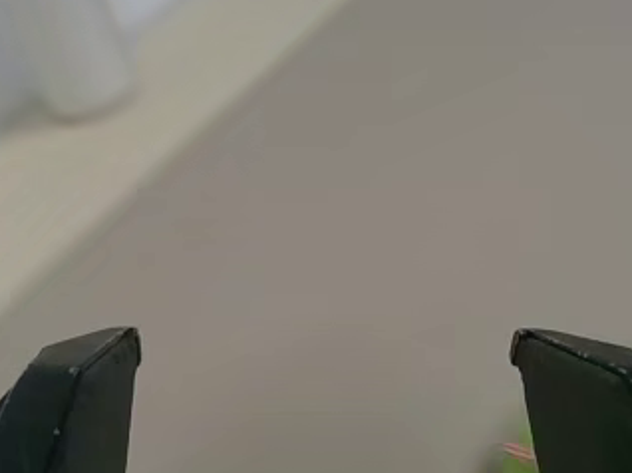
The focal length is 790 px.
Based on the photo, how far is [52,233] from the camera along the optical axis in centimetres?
50.8

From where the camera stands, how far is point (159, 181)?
1.714 feet

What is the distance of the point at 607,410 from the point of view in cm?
7.9

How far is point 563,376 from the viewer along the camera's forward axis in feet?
0.302

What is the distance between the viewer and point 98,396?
0.079 meters

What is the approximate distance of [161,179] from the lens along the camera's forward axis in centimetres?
52.1

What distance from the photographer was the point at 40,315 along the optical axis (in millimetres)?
431
